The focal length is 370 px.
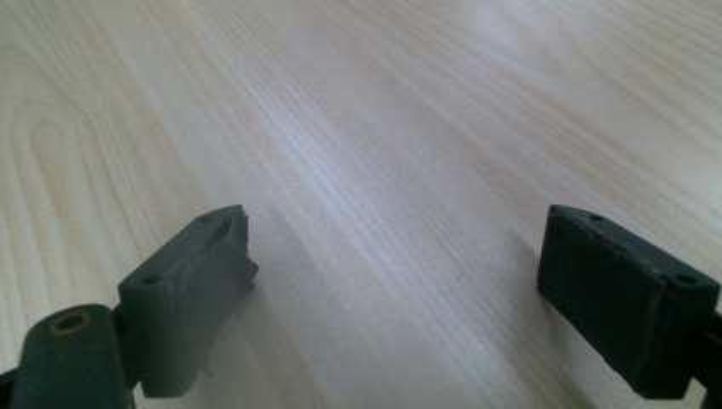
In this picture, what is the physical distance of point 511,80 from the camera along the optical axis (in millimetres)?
143

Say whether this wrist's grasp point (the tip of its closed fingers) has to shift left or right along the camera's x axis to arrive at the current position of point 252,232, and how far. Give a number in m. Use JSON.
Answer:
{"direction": "left", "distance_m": 0.041}

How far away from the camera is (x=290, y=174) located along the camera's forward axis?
122mm

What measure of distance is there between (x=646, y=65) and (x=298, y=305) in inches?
6.34

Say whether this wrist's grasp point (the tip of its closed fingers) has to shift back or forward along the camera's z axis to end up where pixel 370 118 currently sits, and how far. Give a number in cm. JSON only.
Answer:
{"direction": "forward", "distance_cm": 2.2}

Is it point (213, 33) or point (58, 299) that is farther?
point (213, 33)

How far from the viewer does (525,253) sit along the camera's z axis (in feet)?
0.358

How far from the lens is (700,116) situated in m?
0.133

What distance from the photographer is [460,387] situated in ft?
0.301

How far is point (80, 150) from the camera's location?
0.415 feet

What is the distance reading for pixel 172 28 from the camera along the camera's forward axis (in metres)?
0.156

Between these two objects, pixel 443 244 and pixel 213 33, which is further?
pixel 213 33

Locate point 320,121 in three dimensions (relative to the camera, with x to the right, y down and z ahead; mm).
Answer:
(-14, -30, 133)

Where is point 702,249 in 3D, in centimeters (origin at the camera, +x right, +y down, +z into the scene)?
(10.1, 1.4, 10.9)

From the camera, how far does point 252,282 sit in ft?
0.343

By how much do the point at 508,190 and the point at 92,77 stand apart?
0.526 ft

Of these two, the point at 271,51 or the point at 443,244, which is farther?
the point at 271,51

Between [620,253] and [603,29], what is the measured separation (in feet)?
0.444

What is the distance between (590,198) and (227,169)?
4.66 inches

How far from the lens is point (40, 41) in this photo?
15.2 cm

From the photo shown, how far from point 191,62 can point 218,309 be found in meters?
0.111

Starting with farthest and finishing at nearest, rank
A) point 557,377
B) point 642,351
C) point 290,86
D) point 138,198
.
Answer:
point 290,86 > point 138,198 > point 557,377 > point 642,351

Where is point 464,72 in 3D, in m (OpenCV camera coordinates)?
(0.041, -0.052, 0.145)

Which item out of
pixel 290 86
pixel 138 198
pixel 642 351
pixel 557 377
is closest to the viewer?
pixel 642 351

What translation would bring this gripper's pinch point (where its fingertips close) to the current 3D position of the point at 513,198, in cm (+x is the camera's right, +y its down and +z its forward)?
(4.0, -0.8, 0.6)

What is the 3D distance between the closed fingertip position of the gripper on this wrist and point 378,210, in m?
0.007

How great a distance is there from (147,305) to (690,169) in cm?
16.1
